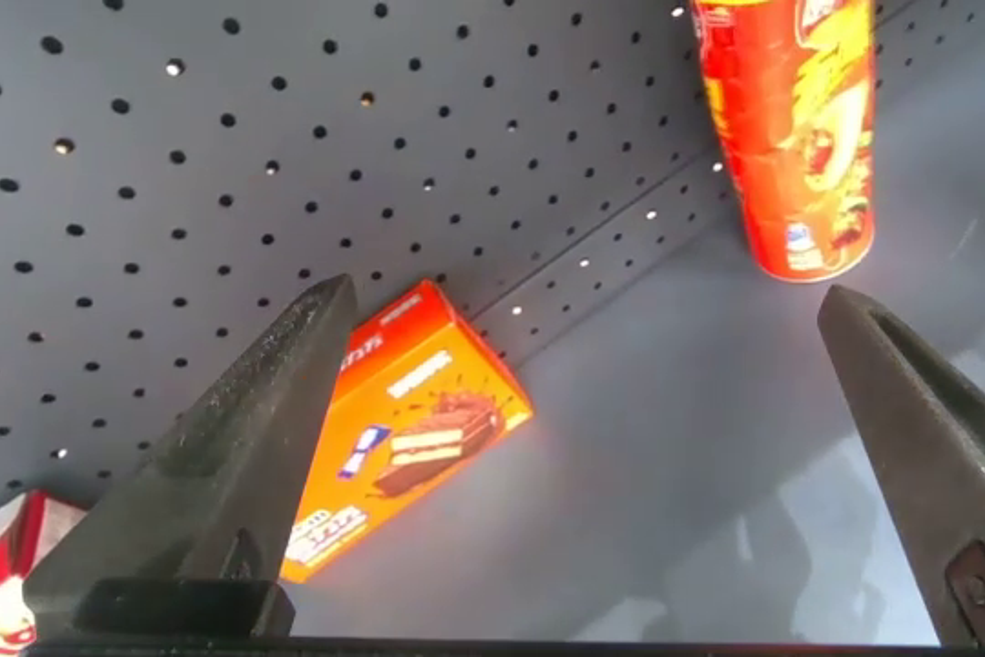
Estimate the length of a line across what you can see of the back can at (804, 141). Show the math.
True size ≈ 7.6 cm
Edge pixels: (719, 141), (872, 141)
Apparent size = 872 - 719 = 153 px
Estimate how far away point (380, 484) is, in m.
0.331
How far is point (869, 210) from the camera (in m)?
0.319
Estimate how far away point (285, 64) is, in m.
0.231
